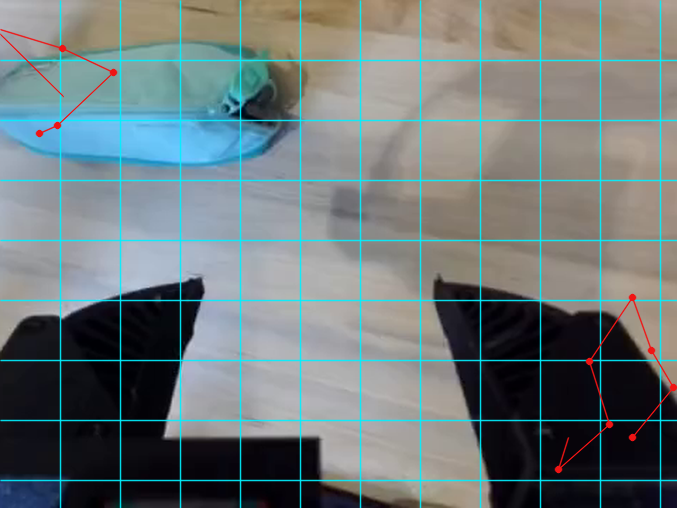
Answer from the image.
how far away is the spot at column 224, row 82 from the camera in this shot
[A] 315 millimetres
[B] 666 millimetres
A
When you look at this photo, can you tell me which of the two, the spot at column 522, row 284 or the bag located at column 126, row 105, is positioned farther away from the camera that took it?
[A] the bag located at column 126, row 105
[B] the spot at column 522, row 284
B
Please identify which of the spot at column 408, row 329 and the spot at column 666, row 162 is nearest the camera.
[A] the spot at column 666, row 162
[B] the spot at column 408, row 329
A
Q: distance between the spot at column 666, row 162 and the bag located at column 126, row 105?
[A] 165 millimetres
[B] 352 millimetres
B
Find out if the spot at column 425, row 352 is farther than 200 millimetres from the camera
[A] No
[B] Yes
B
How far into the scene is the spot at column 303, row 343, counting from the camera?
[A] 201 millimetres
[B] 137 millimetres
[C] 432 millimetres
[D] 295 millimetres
C
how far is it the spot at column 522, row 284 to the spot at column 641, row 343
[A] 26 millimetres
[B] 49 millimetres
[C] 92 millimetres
C
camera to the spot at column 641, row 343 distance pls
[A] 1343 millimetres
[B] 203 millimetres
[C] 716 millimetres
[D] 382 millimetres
D
